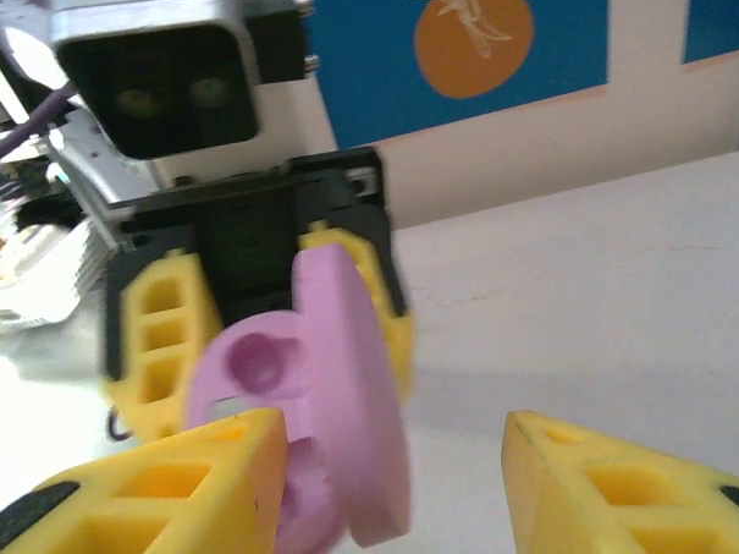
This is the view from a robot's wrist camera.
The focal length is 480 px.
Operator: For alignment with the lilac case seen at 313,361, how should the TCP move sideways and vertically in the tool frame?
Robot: Left 1.4 cm and up 1.9 cm.
